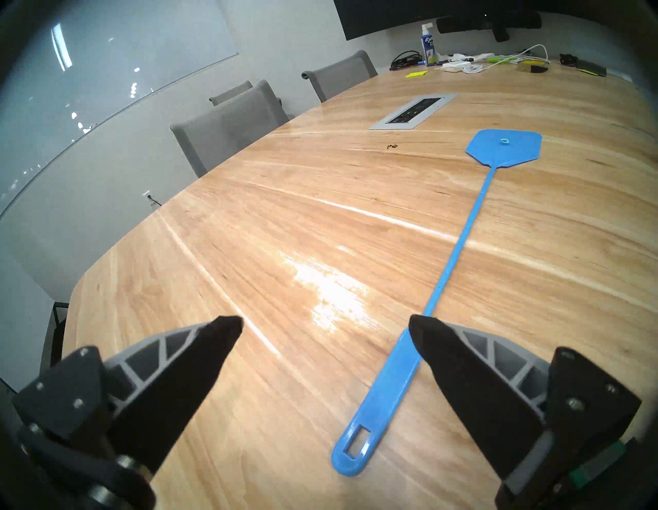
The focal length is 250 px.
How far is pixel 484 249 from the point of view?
22.6 cm

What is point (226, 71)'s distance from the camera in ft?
7.017

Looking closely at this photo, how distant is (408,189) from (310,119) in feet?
2.145

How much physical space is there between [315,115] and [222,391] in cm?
92.1

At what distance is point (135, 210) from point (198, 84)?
1.275m

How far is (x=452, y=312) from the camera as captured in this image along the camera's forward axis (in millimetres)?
194

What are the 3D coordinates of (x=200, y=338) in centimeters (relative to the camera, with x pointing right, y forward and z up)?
(-4.4, 8.2, -2.9)

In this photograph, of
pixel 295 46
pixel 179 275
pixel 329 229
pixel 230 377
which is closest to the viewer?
pixel 230 377

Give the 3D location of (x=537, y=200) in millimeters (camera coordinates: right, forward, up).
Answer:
(232, 245, 58)

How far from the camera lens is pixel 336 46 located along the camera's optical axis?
4.909ft

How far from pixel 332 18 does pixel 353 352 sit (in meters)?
1.940

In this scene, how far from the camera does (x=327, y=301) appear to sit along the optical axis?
0.801 feet

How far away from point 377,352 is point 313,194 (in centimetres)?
29.4

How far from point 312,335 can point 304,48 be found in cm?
214.5

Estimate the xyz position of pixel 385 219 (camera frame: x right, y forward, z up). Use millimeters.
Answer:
(73, 307, 41)

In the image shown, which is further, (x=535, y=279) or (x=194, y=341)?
(x=535, y=279)

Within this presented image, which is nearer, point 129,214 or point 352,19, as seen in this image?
point 352,19

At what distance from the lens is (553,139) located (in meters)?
0.316

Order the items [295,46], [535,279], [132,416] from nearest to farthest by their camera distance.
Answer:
1. [132,416]
2. [535,279]
3. [295,46]

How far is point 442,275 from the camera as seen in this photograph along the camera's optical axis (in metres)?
0.219

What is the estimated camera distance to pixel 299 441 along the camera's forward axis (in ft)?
0.530

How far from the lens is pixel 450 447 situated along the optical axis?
13.1 centimetres

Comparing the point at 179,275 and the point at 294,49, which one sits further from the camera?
the point at 294,49
